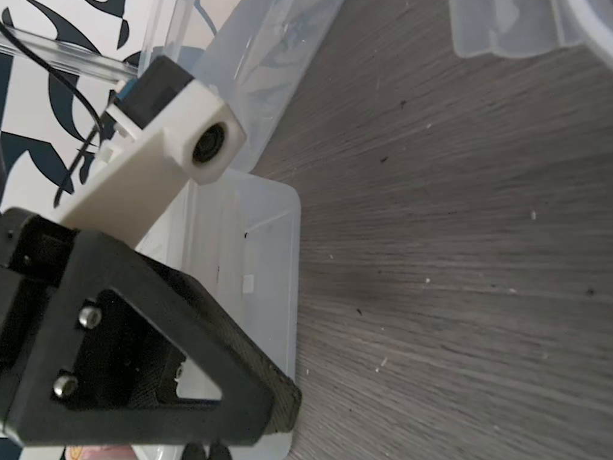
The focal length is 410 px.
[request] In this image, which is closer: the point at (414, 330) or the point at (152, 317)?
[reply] The point at (152, 317) is in front.
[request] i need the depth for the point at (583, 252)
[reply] Its depth is about 13.3 centimetres.
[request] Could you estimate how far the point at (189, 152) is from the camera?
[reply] Estimated at 15.5 centimetres.
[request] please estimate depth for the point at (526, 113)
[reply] Looks like 15.4 centimetres.
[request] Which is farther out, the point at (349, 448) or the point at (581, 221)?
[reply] That's the point at (349, 448).
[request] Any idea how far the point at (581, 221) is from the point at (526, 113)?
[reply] Estimated: 3.9 centimetres.
